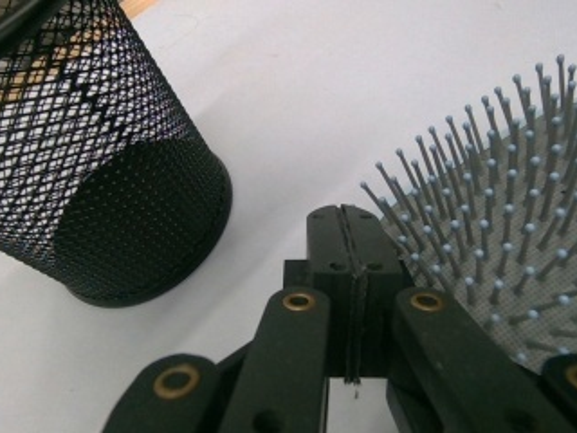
Camera-to-spot at x=565, y=332 range?
(A) 1.5 inches
(B) 0.7 inches
(C) 3.0 inches
C
If you measured from the camera, how much farther would the spot at x=383, y=42 be than the cup @ x=53, y=154?
(A) 4.0 inches
(B) 2.2 inches
A
the spot at x=51, y=222 further from lens than the spot at x=174, y=266
(A) No
(B) Yes
A
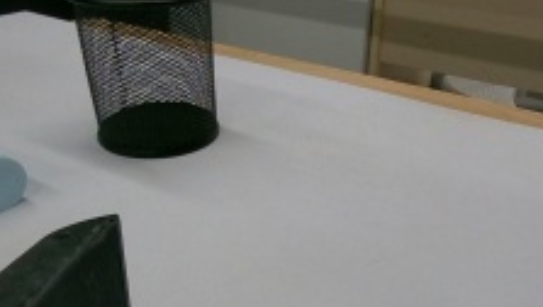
Camera-to-spot at x=91, y=247 range?
(A) 1.6 inches
(B) 3.3 inches
(C) 0.8 inches
(D) 6.7 inches
B
the spot at x=101, y=84 further from lens than the spot at x=410, y=15
(A) Yes
(B) No
B
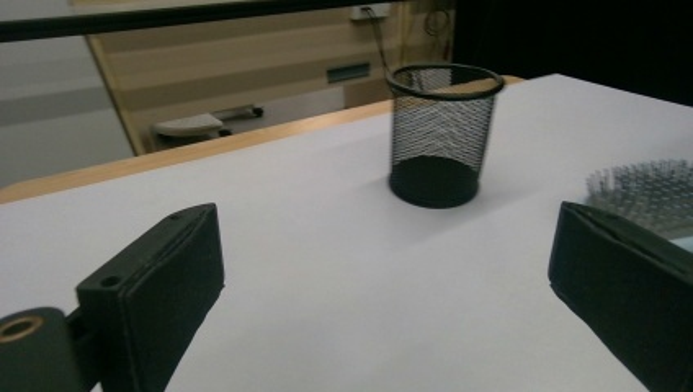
Camera-to-spot at x=188, y=157 range?
(A) 8.2 inches
(B) 1.9 inches
(C) 17.3 inches
(D) 3.9 inches
C
the spot at x=548, y=218 further from lens than the spot at x=196, y=187
(A) No
(B) Yes
A
